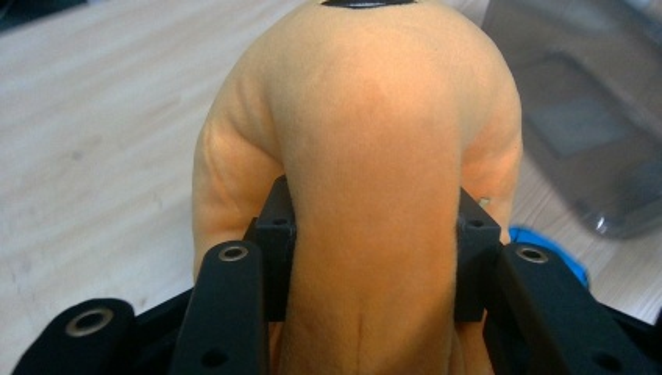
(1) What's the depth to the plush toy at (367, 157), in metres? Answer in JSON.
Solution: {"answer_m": 0.072}
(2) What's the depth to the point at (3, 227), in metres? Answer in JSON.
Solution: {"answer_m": 0.242}
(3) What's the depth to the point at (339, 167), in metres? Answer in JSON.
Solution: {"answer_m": 0.073}
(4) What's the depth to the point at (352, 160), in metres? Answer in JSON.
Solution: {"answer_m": 0.073}
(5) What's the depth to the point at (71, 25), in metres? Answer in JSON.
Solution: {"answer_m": 0.361}
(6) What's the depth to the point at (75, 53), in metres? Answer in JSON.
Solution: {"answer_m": 0.337}
